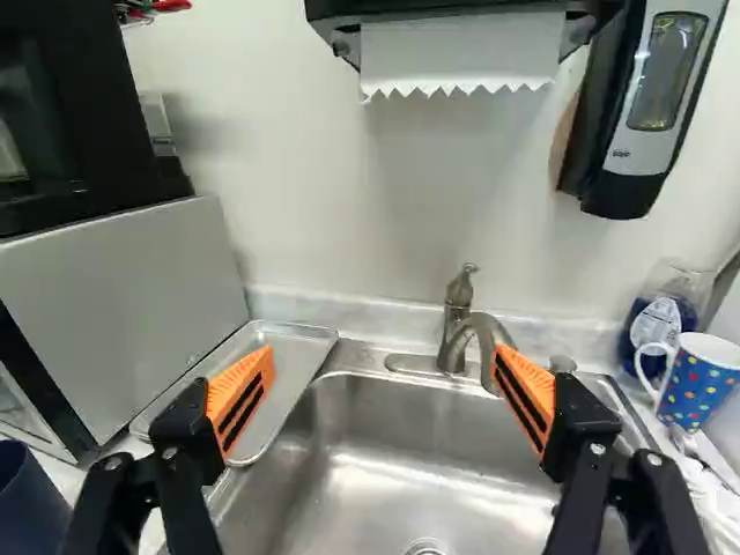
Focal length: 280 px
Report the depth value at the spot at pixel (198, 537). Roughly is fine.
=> 8 cm
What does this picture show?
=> Two black and orange grippers reach over a sink, with a tray to the left, a polka-dot mug to the right, and paper towel and soap dispensers on the wall above.
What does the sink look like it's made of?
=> It looks like stainless steel.
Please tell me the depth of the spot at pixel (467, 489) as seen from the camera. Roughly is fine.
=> 50 cm
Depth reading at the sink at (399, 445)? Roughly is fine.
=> 54 cm
